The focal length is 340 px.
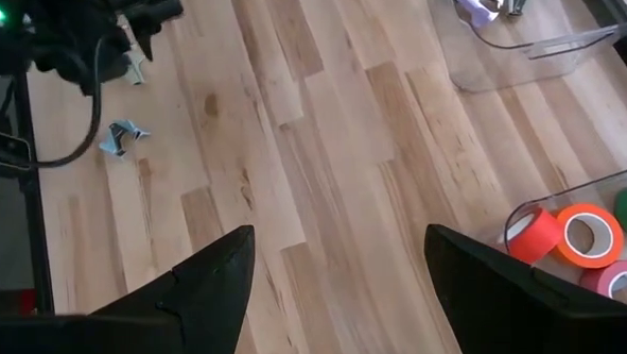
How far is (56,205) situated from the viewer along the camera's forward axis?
437mm

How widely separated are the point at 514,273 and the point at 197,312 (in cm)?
6.4

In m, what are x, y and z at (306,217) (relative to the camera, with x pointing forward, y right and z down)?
(0.395, -0.009, 0.046)

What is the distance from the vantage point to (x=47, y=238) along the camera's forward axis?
0.43m

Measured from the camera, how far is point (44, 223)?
433mm

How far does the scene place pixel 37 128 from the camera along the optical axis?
18.41 inches

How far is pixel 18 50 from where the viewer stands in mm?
233

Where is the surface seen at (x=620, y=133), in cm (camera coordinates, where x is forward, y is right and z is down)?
(37.3, 33.5, -4.8)

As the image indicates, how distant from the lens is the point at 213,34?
0.47 metres

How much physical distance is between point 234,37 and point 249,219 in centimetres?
24.6

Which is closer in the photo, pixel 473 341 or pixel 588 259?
pixel 473 341

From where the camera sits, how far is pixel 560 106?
388 mm

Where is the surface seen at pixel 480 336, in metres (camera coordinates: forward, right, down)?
(0.078, 0.038, 0.037)

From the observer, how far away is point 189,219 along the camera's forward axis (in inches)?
16.16

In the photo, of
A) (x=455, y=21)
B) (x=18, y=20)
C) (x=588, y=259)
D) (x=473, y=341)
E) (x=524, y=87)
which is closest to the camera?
(x=473, y=341)

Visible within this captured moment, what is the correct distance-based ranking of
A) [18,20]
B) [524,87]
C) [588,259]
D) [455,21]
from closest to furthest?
[18,20] < [588,259] < [524,87] < [455,21]

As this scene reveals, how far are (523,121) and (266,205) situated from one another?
30.9 centimetres

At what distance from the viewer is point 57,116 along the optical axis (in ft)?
1.53

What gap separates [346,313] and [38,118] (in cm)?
48.6

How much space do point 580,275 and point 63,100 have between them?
663mm

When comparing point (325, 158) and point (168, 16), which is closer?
point (168, 16)

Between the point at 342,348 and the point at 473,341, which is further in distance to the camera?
the point at 342,348

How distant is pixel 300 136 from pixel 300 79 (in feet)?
0.25
